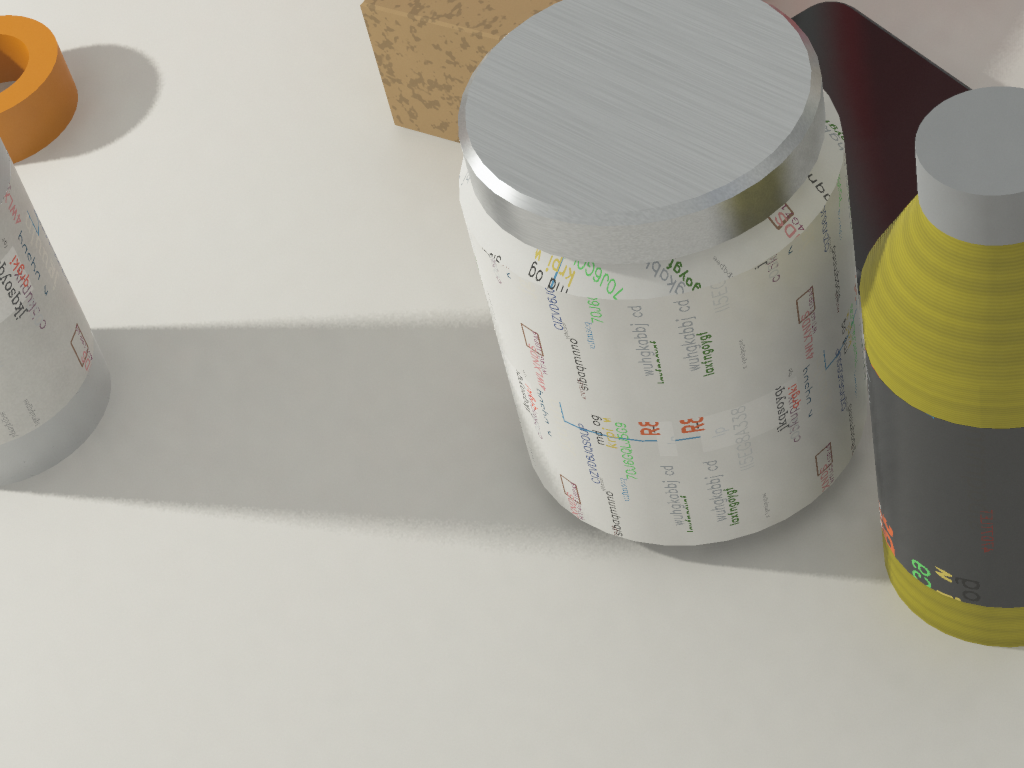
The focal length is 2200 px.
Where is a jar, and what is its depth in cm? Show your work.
Pixel: (668, 262)
Opposite edges: (483, 286), (853, 251)
Size in the image = √((853 − 483)² + (286 − 251)²) = 372 px
Physical size ≈ 8.2 cm
Depth = focal length × physical size ÷ size in the image = 2200 × 8.2 ÷ 372 = 48.5 cm
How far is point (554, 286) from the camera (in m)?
0.459
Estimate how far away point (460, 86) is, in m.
0.611
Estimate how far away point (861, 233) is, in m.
0.568
